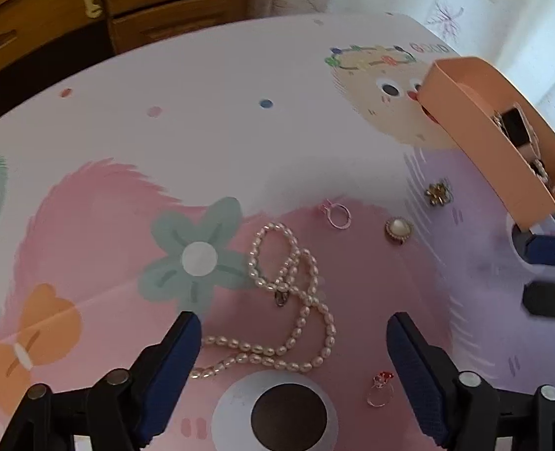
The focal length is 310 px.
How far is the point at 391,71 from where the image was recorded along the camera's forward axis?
28.1 centimetres

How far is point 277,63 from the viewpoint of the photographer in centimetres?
25.8

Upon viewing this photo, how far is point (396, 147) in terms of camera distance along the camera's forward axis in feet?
0.752

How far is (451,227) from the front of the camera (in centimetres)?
20.3

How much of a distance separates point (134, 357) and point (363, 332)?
0.131 metres

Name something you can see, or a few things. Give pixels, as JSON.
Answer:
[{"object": "pearl necklace", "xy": [329, 330]}]

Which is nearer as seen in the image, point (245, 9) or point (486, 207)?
point (486, 207)

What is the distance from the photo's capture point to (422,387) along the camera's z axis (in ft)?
0.238

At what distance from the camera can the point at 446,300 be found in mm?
177

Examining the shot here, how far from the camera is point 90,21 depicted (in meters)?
0.451

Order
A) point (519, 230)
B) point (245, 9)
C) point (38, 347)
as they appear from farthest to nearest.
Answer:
point (245, 9) → point (519, 230) → point (38, 347)

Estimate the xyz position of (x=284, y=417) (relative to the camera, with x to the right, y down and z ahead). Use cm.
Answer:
(0.3, 10.2, 13.9)

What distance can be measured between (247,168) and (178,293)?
0.304 ft

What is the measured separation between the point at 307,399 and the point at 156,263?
4.49 inches

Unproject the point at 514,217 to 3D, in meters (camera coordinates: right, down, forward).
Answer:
(0.215, -0.010, 0.217)

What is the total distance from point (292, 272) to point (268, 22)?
0.288 m

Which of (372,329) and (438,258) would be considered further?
(438,258)

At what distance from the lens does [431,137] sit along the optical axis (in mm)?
242
